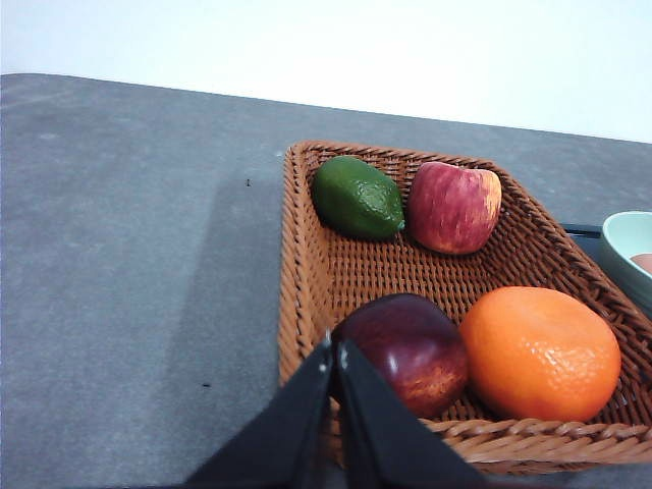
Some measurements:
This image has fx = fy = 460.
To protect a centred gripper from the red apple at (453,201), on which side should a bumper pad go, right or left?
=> Right.
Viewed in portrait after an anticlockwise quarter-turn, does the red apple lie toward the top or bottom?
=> Top.
